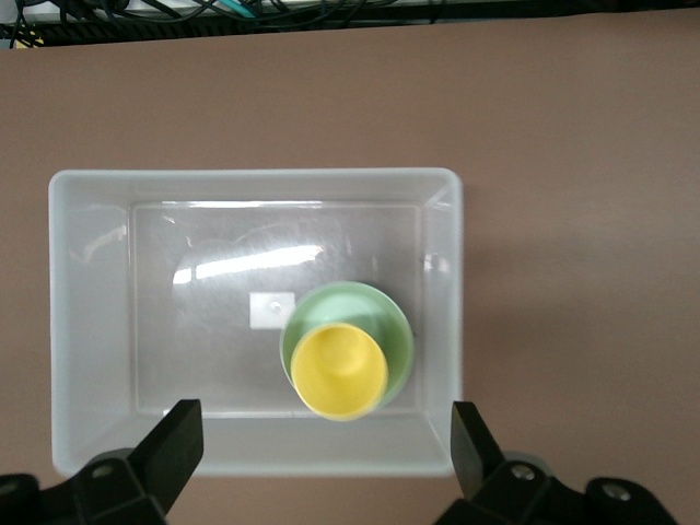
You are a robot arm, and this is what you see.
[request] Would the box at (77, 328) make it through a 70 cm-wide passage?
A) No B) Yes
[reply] B) Yes
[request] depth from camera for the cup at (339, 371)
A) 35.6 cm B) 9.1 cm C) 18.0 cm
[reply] A) 35.6 cm
